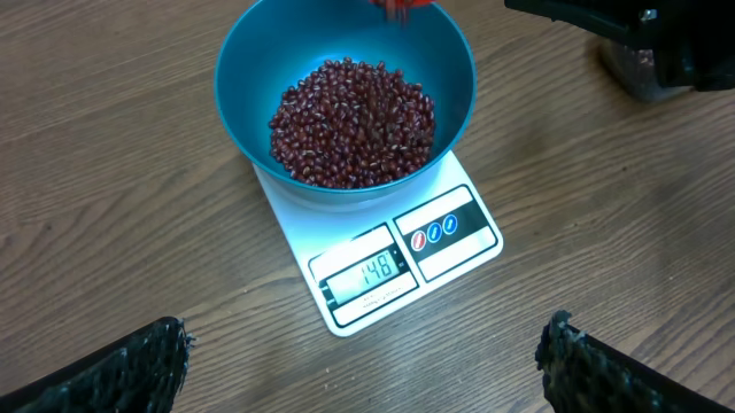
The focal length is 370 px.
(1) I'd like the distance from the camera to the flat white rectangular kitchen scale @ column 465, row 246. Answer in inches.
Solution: 11.6
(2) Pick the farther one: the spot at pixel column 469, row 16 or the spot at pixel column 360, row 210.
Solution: spot at pixel column 469, row 16
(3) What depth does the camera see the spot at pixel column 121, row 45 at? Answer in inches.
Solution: 14.7
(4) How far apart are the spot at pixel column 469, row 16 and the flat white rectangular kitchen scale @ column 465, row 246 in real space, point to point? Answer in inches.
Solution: 10.0
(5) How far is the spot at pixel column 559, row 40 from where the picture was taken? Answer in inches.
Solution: 15.2
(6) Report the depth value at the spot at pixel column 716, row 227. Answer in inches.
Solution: 12.7
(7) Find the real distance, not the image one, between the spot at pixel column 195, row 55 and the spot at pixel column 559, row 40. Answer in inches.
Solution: 14.7
